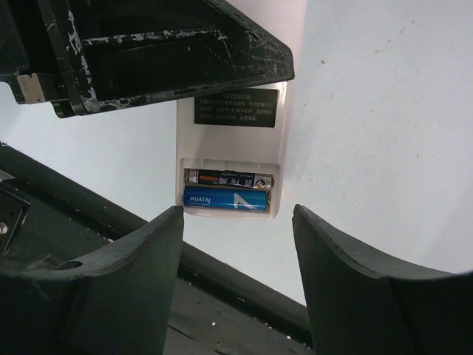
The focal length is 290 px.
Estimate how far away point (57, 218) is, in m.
0.334
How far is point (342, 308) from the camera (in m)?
0.078
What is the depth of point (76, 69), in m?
0.101
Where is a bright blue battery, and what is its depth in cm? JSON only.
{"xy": [250, 200], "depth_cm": 14.3}
